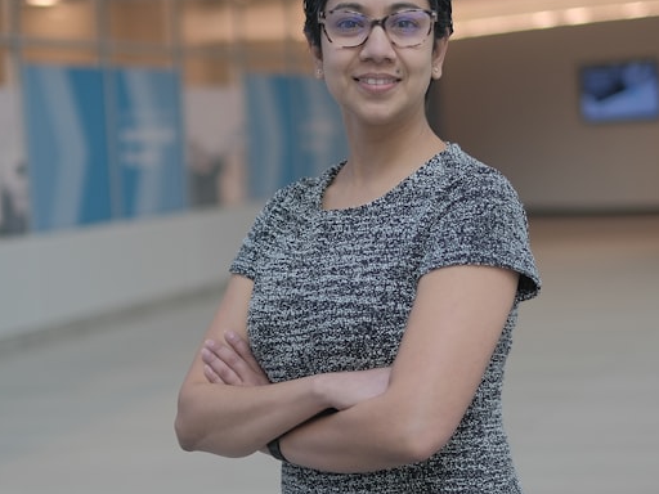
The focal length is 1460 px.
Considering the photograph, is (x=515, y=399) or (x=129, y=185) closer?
(x=515, y=399)

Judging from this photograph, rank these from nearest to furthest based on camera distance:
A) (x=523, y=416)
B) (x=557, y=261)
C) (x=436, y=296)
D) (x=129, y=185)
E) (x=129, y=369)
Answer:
(x=436, y=296)
(x=523, y=416)
(x=129, y=369)
(x=129, y=185)
(x=557, y=261)

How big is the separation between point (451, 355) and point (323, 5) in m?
0.59

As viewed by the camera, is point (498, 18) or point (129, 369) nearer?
point (129, 369)

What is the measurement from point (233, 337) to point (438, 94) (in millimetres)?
26953

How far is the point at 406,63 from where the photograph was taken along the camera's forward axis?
2207 millimetres

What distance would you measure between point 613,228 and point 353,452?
23015 millimetres

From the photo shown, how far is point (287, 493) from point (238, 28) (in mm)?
16539

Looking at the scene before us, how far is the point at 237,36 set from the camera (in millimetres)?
18449

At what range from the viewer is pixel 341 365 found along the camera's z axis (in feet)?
7.18

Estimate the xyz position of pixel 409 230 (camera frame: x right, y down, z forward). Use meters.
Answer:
(0.12, -0.02, 2.14)

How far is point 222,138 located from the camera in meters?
17.9

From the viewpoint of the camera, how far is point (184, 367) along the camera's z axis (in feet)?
38.2

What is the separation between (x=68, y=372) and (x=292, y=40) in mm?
9518

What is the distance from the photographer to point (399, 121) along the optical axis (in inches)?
87.5

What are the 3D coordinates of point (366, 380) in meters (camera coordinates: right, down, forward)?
(0.05, 0.19, 2.12)

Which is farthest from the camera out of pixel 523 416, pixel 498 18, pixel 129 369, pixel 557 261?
pixel 498 18

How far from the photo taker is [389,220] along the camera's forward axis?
217 centimetres

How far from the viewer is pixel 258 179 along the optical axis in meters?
18.8

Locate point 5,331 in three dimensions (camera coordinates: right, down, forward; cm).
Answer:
(-290, 76, 1312)

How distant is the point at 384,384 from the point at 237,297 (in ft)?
1.38

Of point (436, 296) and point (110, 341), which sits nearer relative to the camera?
point (436, 296)

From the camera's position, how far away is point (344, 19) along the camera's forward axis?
221 cm
